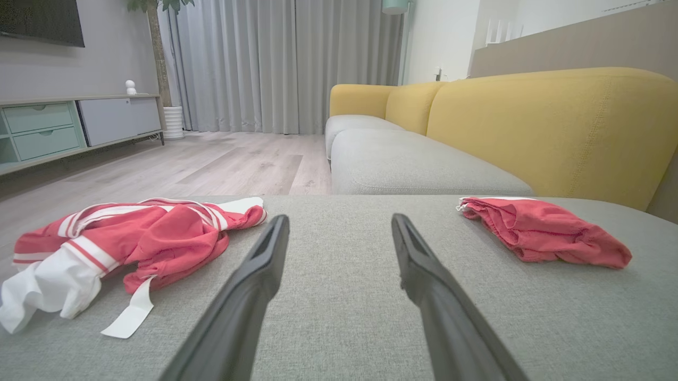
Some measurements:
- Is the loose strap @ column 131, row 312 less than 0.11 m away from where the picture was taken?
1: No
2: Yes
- 1: No
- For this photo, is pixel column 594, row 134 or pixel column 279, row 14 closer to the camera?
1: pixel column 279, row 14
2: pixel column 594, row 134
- 2: pixel column 594, row 134
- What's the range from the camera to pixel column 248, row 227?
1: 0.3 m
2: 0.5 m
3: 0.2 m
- 1: 0.3 m
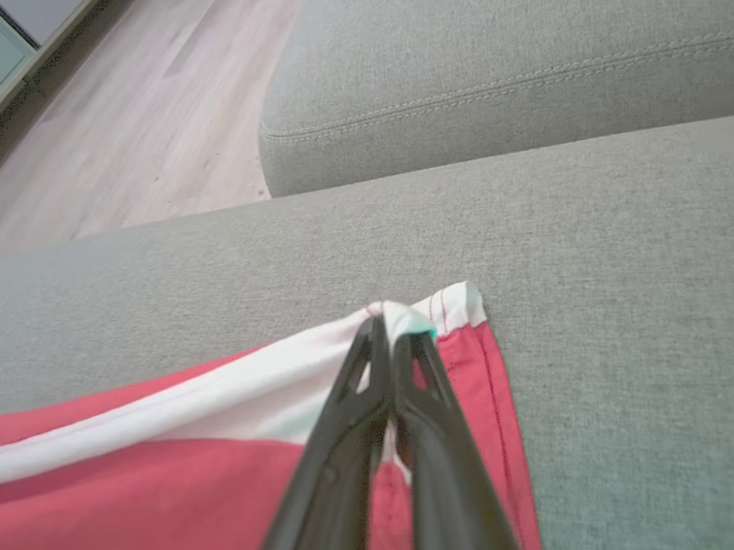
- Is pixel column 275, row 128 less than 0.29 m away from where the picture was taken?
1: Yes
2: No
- 2: No
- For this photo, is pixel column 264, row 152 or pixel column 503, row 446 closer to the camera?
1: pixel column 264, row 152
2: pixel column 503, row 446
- 2: pixel column 503, row 446
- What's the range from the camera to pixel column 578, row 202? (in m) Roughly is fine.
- 0.2 m
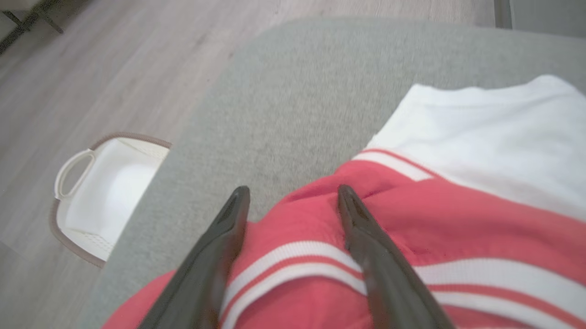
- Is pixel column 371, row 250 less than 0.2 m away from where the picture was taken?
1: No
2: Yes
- 2: Yes
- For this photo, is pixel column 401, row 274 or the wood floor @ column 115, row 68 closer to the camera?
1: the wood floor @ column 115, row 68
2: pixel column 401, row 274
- 2: pixel column 401, row 274
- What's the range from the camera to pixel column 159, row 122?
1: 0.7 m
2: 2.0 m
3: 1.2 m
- 1: 0.7 m
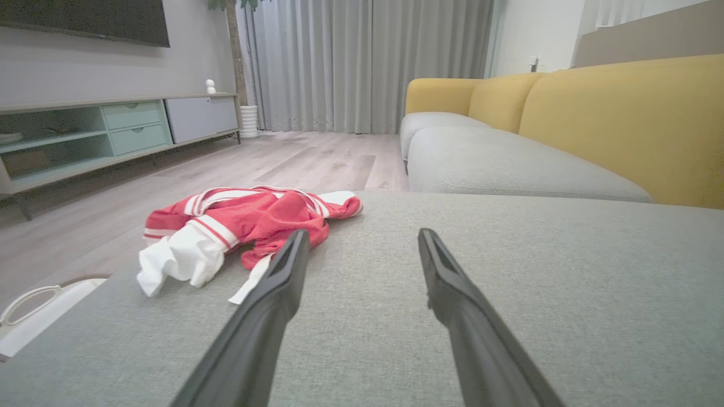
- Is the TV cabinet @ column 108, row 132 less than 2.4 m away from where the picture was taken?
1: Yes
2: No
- 1: Yes
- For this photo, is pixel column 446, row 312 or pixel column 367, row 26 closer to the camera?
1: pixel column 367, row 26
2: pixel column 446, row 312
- 2: pixel column 446, row 312
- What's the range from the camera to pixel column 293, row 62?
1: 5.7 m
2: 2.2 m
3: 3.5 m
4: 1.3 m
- 3: 3.5 m
